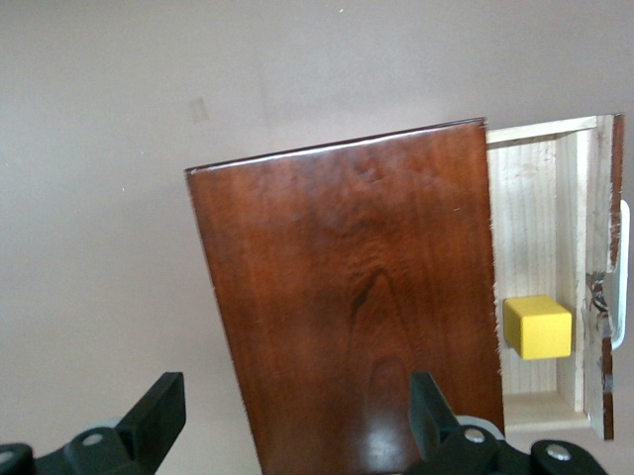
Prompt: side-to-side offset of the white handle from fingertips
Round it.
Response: right 31 cm

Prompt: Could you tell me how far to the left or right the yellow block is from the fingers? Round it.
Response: right 25 cm

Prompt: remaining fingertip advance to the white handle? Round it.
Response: 22 cm

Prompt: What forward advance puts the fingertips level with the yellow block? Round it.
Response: 25 cm

